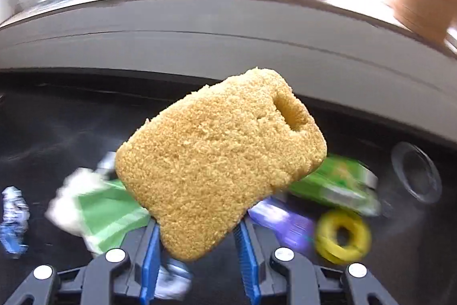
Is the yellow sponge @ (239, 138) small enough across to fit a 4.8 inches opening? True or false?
True.
